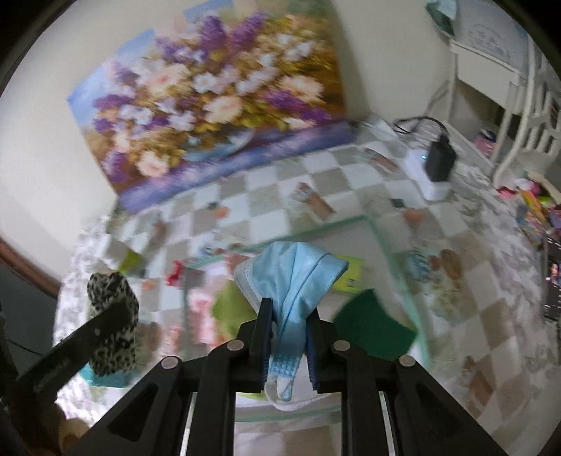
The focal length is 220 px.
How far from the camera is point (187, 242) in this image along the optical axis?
14.70 inches

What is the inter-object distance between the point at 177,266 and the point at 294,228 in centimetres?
20.2

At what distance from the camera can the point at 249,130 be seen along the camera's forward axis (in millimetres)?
384

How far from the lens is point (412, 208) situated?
310 mm

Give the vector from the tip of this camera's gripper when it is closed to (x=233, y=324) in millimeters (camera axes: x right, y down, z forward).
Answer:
(-55, 45, 83)

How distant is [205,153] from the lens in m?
0.403

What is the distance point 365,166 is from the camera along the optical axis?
372 millimetres

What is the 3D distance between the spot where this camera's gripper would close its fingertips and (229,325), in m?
0.113

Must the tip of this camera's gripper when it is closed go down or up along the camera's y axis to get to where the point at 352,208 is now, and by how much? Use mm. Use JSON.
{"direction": "up", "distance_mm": 99}

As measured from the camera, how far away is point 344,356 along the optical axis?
0.069 meters

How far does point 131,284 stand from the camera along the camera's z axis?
0.359 metres

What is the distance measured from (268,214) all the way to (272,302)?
0.855ft

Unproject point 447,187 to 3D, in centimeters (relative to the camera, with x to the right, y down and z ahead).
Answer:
(28.8, -10.5, 28.8)

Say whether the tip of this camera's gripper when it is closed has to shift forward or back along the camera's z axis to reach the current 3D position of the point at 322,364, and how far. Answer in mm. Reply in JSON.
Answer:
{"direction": "back", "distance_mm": 58}

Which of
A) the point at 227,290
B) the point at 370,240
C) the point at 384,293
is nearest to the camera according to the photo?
the point at 227,290

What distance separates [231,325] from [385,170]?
1.204 feet

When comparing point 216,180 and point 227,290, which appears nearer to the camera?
point 227,290

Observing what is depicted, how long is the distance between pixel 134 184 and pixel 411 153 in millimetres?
619

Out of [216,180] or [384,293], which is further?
[216,180]

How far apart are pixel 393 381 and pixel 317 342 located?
0.114ft

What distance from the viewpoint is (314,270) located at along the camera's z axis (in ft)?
0.363

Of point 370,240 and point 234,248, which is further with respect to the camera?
point 234,248

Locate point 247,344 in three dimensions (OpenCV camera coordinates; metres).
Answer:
(-0.015, 0.039, 0.079)

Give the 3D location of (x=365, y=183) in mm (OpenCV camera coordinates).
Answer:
(143, -111, 349)

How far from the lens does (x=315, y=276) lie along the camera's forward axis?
0.361ft

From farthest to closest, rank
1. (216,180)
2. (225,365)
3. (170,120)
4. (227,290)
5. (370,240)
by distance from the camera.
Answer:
(216,180), (170,120), (370,240), (227,290), (225,365)

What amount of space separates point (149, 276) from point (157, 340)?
12.9 cm
